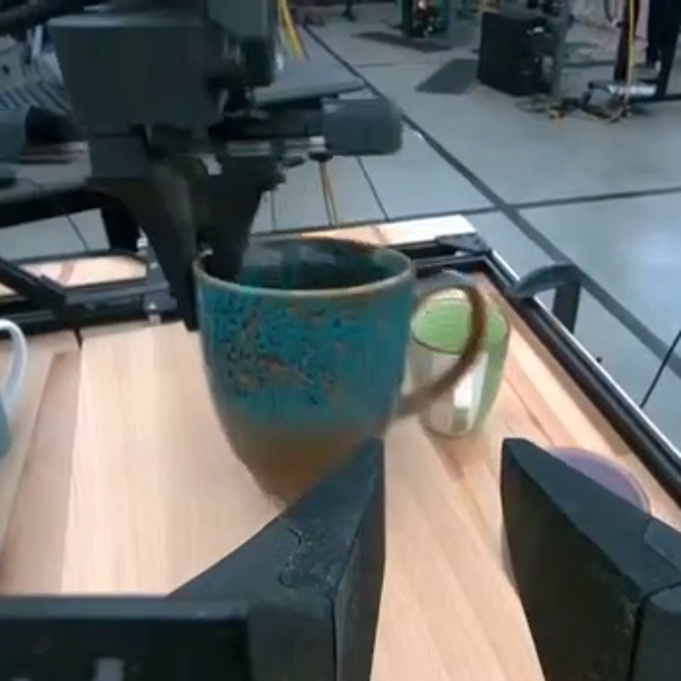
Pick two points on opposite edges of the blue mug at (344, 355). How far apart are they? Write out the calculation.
Physical size ≈ 10.9 cm
Endpoints: (267, 241), (390, 421)
Size in the image = √((390 − 267)² + (421 − 241)²) = 218 px
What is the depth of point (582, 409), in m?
0.62
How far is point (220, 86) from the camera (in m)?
0.23
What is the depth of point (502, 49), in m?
4.63
